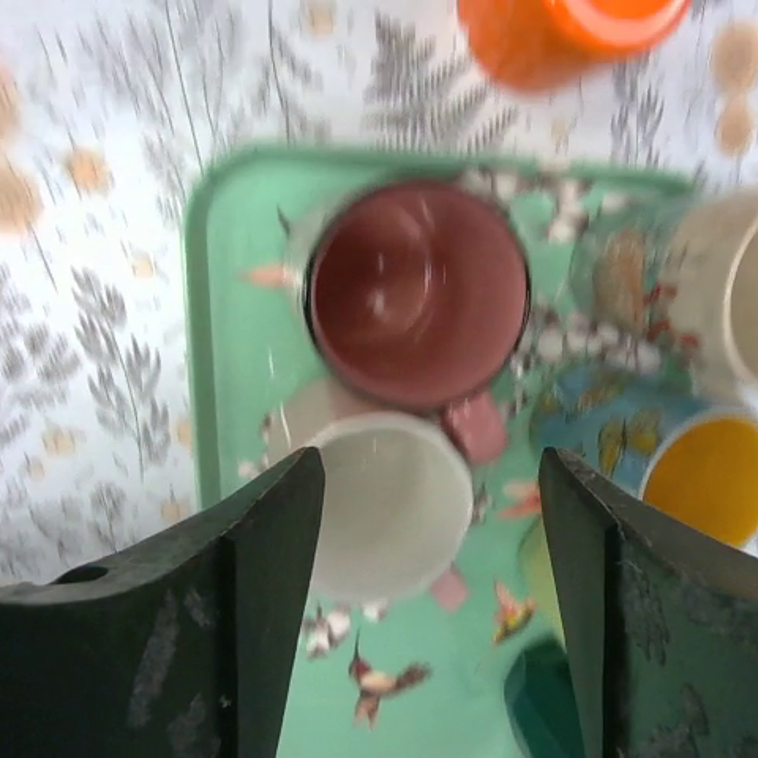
### If the mauve mug at column 419, row 275 were pushed straight away from the glossy round orange mug at column 534, row 46, which way would it move from the camera's view, right or left?
(A) left
(B) right
A

### If the gripper ignored the item closer to the image's bottom edge, which of the mauve mug at column 419, row 275 or the glossy round orange mug at column 534, row 46 would it pick?
(A) the mauve mug
(B) the glossy round orange mug
B

### Pushing the glossy round orange mug at column 534, row 46 in a straight line until it touches the mauve mug at column 419, row 275: which way does the glossy round orange mug at column 534, row 46 travel in the camera's view, right or left?
(A) left
(B) right
A

